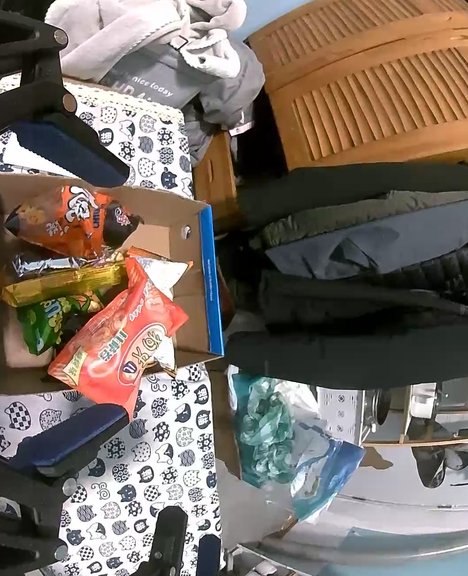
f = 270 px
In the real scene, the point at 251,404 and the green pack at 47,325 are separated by 46.4 cm, point to point.
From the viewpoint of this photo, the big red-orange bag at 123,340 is 23.2 cm away.
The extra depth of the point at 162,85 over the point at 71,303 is 17.8 cm.
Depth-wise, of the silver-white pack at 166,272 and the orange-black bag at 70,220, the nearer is the orange-black bag.
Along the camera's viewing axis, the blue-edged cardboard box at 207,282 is 39.2 cm out.
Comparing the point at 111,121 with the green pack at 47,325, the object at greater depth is the point at 111,121.
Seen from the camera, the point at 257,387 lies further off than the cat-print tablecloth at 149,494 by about 22.2 cm.
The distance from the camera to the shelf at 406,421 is 62.8 cm.
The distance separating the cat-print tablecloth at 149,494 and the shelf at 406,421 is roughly 72.9 cm.
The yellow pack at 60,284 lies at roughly 26.4 cm from the camera.
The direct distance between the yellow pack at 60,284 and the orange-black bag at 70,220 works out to 7.8 cm.
